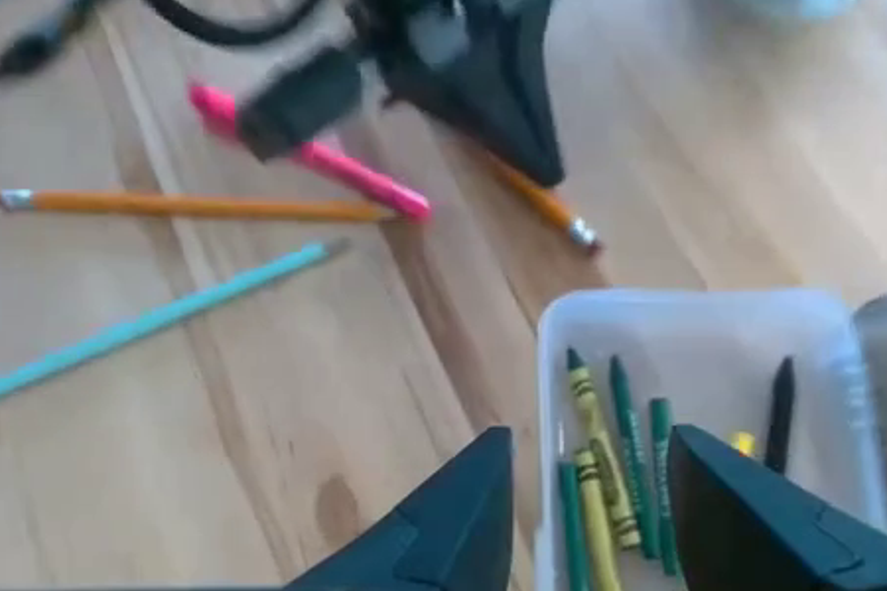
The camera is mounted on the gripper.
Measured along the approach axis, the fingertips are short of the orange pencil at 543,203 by 22 cm.
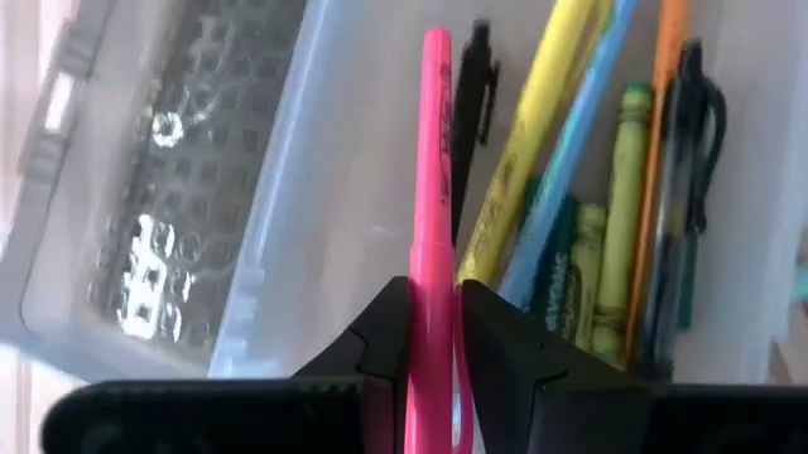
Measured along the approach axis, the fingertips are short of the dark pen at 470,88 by 5 cm.
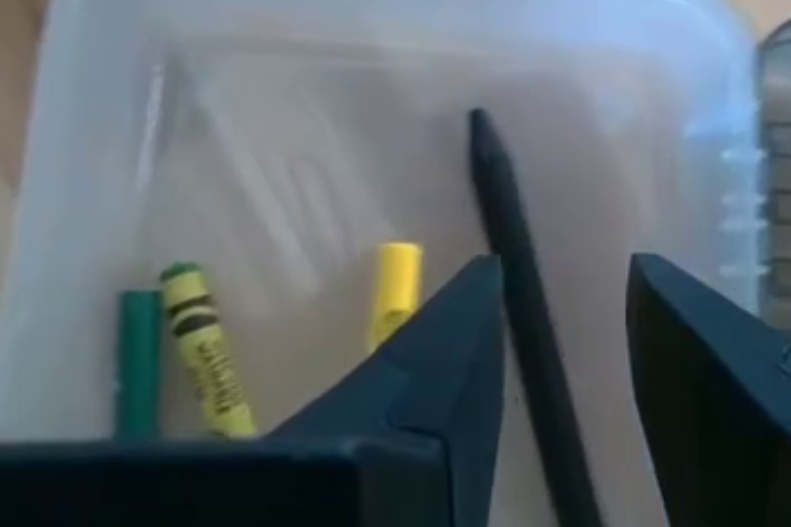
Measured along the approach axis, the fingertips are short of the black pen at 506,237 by 5 cm.
